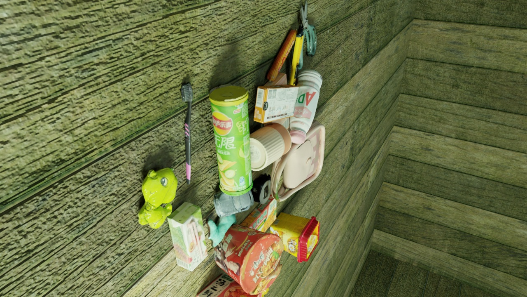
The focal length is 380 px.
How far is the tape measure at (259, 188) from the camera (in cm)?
95.2
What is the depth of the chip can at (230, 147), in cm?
73.4
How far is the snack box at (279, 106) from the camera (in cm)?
85.3
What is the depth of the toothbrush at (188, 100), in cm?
65.1
